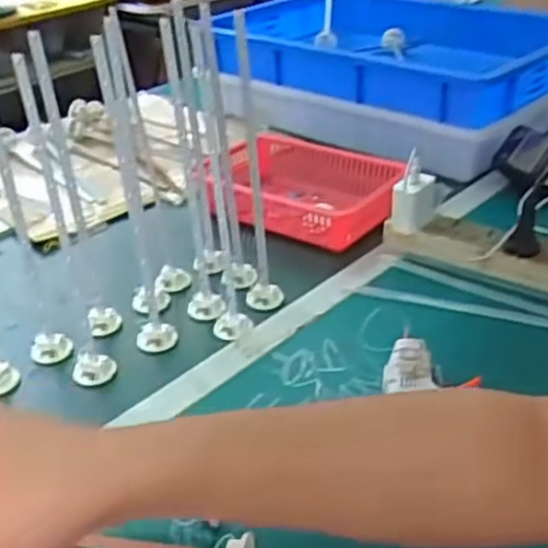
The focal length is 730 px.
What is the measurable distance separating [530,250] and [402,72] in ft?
1.116

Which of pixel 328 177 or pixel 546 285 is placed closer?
pixel 546 285

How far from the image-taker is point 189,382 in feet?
2.166

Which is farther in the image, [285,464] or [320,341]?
[320,341]

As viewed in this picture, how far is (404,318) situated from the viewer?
0.721 m

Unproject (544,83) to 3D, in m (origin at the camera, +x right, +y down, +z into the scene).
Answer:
(0.389, -0.274, 1.067)

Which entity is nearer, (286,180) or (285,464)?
(285,464)

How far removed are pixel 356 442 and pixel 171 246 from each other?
610 millimetres

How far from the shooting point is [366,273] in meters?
0.811

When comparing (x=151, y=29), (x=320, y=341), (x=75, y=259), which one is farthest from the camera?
(x=151, y=29)

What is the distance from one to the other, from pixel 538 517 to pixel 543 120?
87.6 centimetres

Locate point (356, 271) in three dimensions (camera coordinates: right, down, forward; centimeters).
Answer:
(9.2, -0.3, 81.2)

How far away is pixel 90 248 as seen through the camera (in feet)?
2.962

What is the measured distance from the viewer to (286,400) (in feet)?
2.083

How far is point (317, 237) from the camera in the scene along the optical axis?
2.875 feet

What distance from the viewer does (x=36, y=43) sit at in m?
0.611

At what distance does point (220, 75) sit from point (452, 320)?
2.257 feet

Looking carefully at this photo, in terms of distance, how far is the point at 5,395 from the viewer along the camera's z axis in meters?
0.671

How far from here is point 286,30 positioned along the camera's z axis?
1.345 meters

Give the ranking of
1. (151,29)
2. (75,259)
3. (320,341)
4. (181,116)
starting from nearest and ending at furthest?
(320,341) < (75,259) < (181,116) < (151,29)

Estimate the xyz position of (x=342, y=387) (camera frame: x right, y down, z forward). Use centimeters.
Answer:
(6.0, 9.9, 63.9)

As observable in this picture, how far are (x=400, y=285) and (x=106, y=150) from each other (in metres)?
0.603

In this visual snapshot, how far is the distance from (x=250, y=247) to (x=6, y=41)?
1804mm
